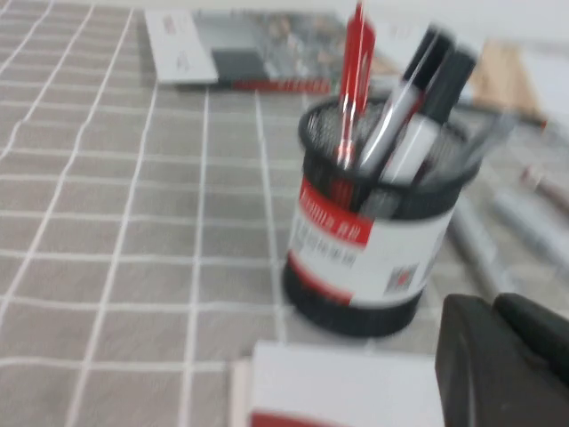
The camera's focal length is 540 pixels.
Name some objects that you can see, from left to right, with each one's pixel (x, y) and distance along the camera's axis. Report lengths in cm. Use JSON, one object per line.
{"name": "red pen", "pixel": [360, 42], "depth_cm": 28.4}
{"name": "black mesh pen holder", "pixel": [362, 251], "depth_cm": 26.3}
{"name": "gray pen", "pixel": [468, 231], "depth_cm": 36.6}
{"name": "gray pen", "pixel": [497, 132], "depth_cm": 23.6}
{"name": "red pen", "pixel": [532, 176], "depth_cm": 46.1}
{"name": "gray pen", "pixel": [548, 237], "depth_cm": 37.1}

